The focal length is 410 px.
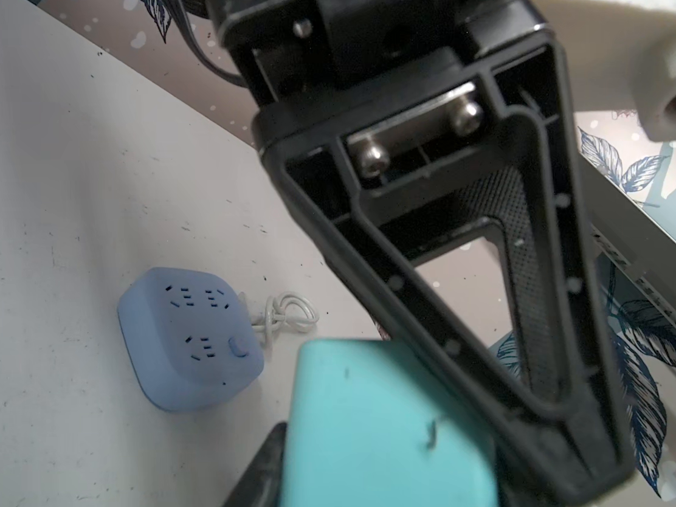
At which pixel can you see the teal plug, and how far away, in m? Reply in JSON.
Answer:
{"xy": [376, 418], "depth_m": 0.082}

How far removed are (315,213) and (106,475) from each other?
237 millimetres

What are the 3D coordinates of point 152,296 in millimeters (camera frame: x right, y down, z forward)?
(-129, 26, 315)

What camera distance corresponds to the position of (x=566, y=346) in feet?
0.258

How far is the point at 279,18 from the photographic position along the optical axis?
3.06 inches

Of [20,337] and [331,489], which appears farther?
[20,337]

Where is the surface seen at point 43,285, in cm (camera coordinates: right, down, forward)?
(-18.5, 1.7, 29.2)

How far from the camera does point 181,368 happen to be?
0.295 metres

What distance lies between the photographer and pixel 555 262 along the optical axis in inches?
3.18

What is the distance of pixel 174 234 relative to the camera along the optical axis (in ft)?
1.412

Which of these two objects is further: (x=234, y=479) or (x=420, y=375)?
(x=234, y=479)

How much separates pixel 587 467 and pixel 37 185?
1.259 feet

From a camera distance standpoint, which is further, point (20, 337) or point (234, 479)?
point (234, 479)

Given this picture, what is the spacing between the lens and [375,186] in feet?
0.285

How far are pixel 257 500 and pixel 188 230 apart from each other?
1.328ft

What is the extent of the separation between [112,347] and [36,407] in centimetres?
5.9

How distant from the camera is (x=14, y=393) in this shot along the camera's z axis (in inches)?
9.55

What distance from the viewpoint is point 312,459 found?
0.080 metres
